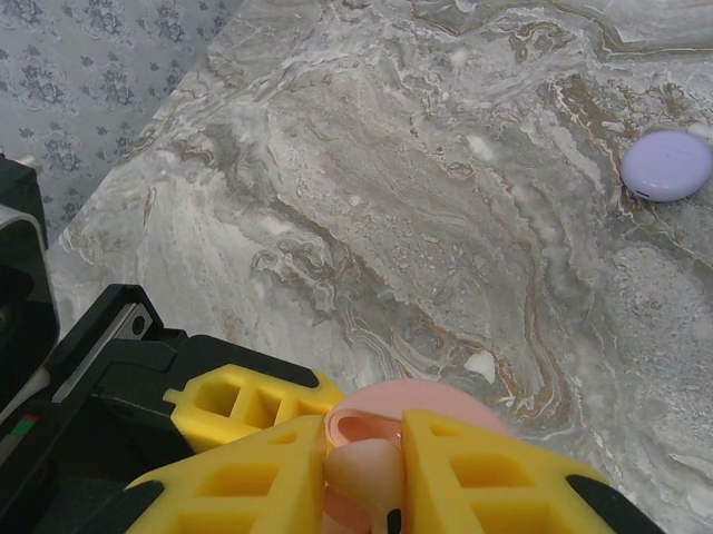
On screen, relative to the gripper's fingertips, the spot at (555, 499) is lower.
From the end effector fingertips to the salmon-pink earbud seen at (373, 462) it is 0.8 centimeters.
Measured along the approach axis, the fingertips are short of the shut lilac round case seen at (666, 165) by 20.8 centimeters.
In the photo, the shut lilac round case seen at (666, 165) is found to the right of the gripper.
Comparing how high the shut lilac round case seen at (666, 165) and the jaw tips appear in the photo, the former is higher.
